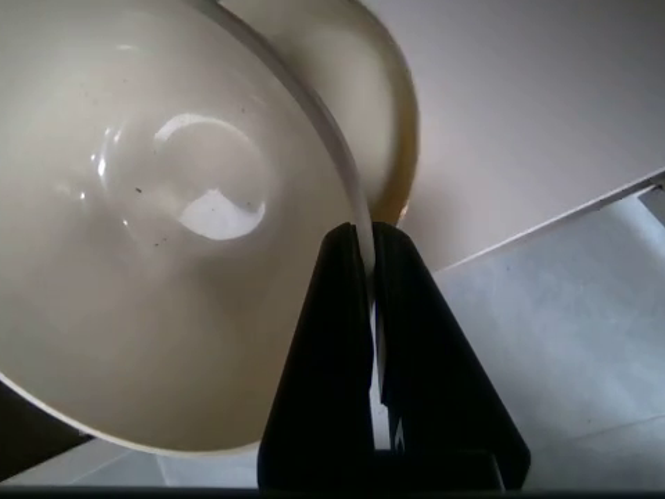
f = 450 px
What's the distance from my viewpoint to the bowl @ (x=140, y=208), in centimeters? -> 19.5 centimeters
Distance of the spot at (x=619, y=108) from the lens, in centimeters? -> 19.0 centimeters
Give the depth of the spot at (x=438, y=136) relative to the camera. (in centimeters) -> 22.4 centimeters
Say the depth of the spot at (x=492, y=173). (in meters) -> 0.213 meters
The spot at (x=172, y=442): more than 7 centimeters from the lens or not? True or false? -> true
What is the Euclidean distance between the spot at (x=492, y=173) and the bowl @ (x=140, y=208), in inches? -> 6.3 inches
